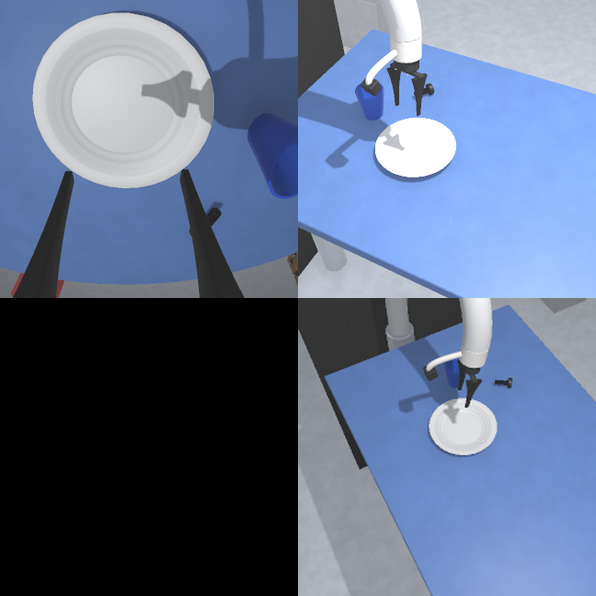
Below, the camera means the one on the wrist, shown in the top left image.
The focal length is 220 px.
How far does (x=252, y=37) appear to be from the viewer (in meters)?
0.18

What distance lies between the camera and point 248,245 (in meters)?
0.34

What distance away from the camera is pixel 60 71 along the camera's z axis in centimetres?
19.0

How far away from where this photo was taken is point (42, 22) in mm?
175

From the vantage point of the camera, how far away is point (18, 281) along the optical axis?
1.23 meters

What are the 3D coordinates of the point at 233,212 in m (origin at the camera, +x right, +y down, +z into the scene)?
(0.125, 0.096, 0.294)

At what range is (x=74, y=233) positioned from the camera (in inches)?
12.80

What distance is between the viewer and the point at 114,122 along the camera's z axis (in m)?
0.23

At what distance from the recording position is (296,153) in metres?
0.20

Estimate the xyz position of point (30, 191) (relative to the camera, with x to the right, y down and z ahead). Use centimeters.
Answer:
(-17.3, 6.8, 28.5)

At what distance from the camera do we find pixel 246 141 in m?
0.24
